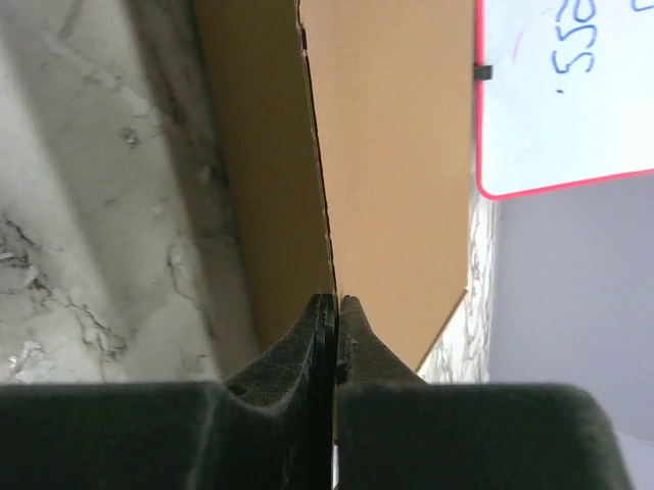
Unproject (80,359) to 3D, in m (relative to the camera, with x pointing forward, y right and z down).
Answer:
(0.161, -0.087, 0.041)

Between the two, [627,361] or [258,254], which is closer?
[258,254]

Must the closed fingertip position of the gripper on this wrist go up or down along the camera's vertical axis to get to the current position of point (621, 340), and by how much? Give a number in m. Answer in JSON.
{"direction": "down", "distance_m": 0.136}

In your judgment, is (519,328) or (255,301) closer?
(255,301)

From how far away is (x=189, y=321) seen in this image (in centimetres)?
20.1

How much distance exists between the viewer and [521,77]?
0.427 metres

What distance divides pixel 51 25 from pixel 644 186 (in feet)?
2.240

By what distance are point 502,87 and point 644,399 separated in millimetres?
622

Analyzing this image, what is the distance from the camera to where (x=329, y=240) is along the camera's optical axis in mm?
176

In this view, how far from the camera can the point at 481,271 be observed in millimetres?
661

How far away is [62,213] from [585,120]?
0.488 meters

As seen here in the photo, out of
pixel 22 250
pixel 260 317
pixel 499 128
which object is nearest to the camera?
pixel 22 250

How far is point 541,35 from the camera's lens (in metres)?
0.412

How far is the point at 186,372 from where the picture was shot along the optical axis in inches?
8.02

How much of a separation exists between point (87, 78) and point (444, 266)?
0.239m

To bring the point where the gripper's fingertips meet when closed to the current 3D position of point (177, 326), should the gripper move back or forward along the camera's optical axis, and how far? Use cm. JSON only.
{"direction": "forward", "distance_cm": 4.6}

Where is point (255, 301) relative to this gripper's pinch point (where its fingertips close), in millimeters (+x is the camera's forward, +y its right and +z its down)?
(78, -40, 9)

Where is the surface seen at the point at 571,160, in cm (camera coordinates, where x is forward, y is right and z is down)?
(47.0, 27.0, -9.3)

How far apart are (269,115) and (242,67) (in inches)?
0.82

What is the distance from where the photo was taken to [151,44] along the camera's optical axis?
0.167 metres

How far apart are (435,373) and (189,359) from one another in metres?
0.397

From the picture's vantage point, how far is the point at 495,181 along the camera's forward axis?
1.536 feet

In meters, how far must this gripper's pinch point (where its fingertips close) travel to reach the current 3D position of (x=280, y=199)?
0.056

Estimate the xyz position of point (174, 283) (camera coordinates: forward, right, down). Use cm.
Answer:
(19.1, -6.4, 1.6)

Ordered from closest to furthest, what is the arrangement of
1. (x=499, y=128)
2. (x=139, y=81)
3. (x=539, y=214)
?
1. (x=139, y=81)
2. (x=499, y=128)
3. (x=539, y=214)

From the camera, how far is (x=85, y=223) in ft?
0.511

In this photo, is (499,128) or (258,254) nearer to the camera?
(258,254)
